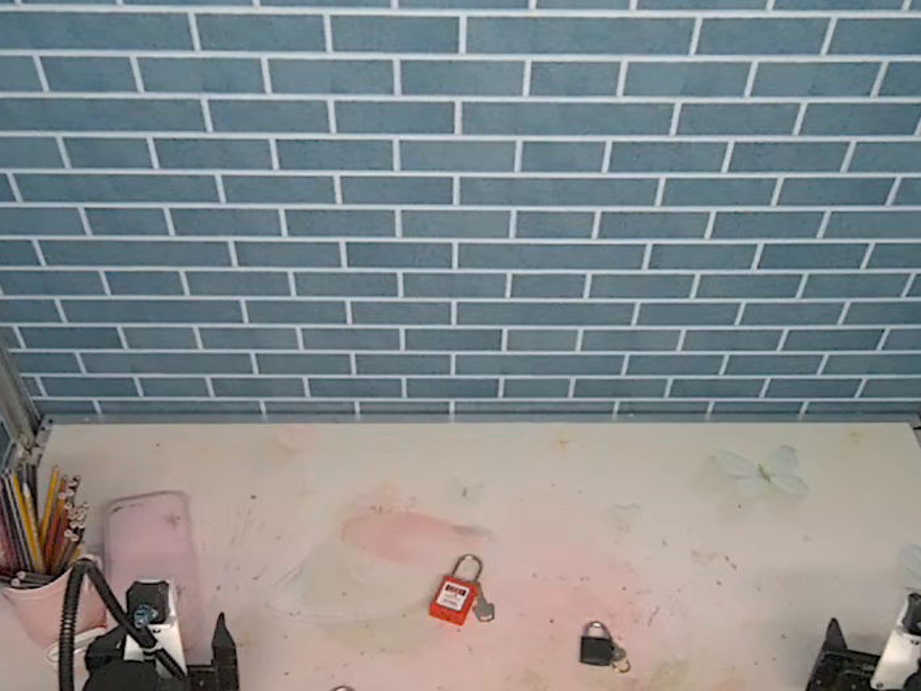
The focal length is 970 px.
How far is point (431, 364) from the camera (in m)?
1.218
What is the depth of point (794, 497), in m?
1.160
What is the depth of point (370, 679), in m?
1.000
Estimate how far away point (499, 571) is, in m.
1.079
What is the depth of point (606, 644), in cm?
101.3
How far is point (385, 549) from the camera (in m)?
1.104
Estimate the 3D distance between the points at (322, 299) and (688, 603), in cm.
54.6
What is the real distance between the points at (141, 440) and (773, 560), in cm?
78.8
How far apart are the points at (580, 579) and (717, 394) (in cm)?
34.7
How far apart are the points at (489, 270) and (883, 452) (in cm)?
56.0
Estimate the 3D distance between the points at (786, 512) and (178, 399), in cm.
78.4
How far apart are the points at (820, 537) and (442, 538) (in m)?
0.443
